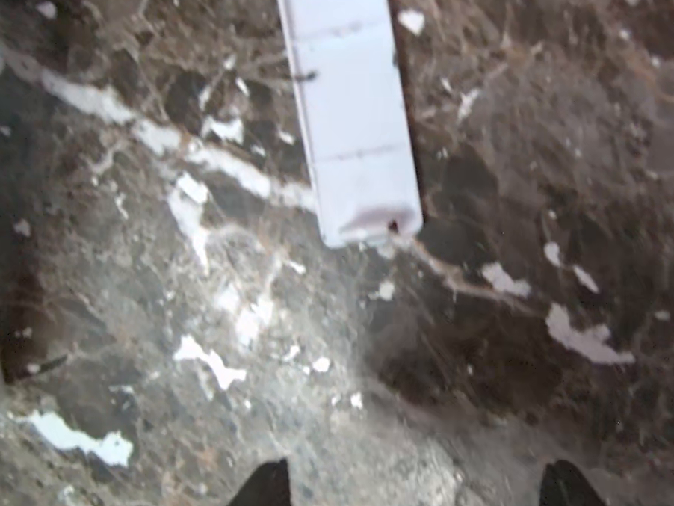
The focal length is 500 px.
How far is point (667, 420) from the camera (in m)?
0.12
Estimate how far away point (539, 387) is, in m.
0.12
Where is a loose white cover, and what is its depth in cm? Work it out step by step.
Location: (348, 96)
Edge pixels: (297, 108), (403, 90)
Apparent size = √((403 − 297)² + (108 − 90)²) = 108 px
True size ≈ 2.6 cm
Depth = focal length × true size ÷ apparent size = 500 × 2.6 ÷ 108 = 12.0 cm
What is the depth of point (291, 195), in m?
0.12
